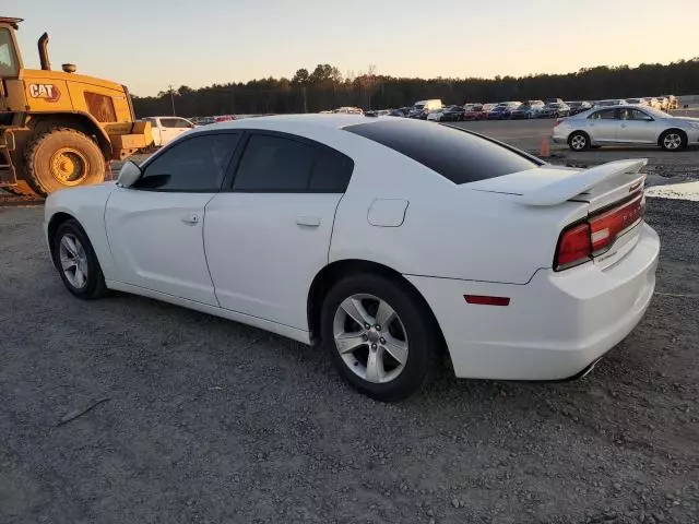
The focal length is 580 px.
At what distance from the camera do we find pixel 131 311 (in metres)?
4.77

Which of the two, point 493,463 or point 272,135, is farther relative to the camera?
point 272,135

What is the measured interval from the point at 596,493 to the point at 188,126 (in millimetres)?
22840

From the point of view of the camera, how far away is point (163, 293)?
13.9 feet

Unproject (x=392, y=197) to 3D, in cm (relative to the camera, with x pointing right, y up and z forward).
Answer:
(22, 33, 293)

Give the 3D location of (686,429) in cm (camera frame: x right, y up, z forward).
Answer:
(160, -80, 274)

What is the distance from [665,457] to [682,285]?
255cm

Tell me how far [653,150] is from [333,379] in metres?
15.9

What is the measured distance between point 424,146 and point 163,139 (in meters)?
19.3

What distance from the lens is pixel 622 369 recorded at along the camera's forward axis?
3336mm

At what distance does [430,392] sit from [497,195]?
118cm

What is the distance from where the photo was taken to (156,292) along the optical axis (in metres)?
4.30

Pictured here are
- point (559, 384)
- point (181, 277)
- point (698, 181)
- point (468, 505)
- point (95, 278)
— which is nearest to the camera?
point (468, 505)

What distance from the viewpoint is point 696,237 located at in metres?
6.05

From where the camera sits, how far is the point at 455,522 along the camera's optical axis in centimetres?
224

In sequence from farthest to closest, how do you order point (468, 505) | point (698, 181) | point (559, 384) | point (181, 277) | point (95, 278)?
point (698, 181) > point (95, 278) > point (181, 277) > point (559, 384) > point (468, 505)

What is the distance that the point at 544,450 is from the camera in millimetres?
2662

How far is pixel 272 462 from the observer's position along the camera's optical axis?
2.69m

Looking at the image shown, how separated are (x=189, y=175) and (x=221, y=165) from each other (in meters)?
0.34

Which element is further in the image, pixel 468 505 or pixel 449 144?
pixel 449 144

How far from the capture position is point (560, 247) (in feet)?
8.24

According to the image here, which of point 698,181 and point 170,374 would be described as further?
point 698,181

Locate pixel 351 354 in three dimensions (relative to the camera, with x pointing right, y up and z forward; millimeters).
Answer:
(9, -520, 3252)
